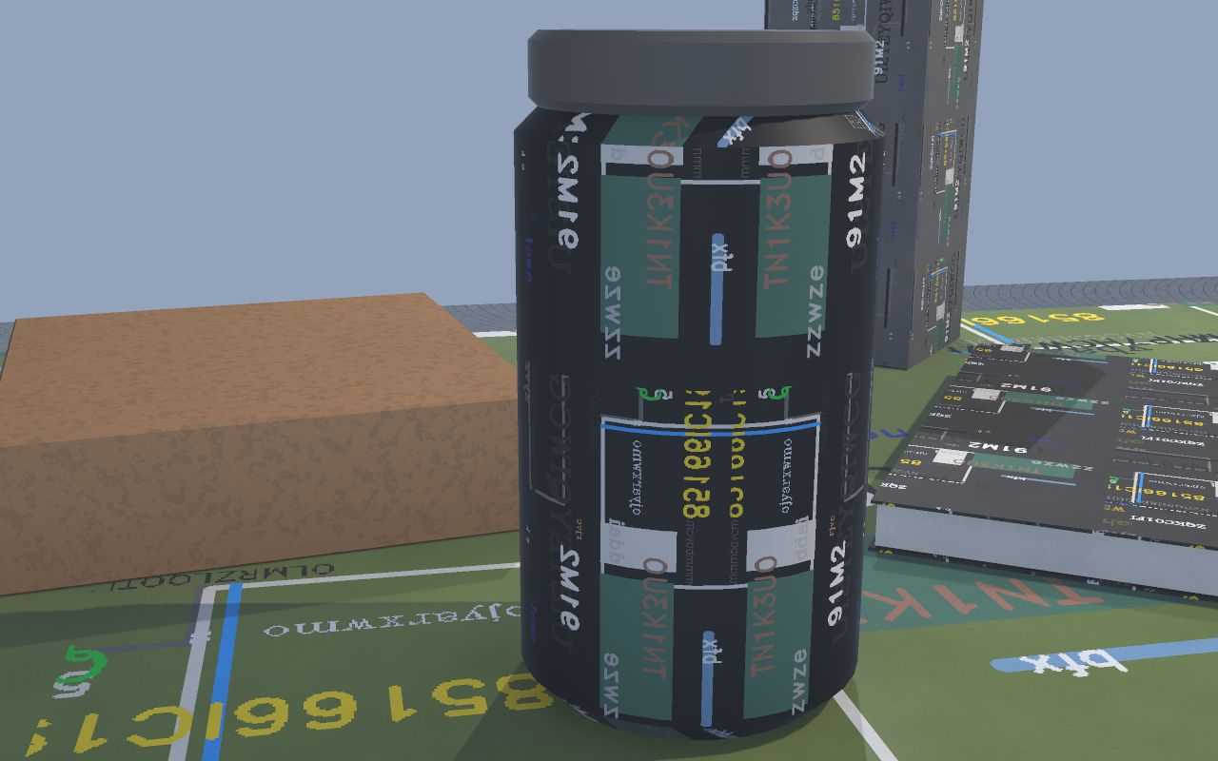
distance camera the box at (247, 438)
Somewhere near 36 centimetres.
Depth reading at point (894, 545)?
That's 38 centimetres.
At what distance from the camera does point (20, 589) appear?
About 35 centimetres.
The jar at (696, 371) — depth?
25 centimetres from the camera.
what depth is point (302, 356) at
I'd say 42 centimetres.
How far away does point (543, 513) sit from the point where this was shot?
Somewhere near 28 centimetres.
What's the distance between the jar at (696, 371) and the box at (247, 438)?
Around 15 centimetres.
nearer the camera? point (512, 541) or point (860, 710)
Point (860, 710) is nearer the lens.
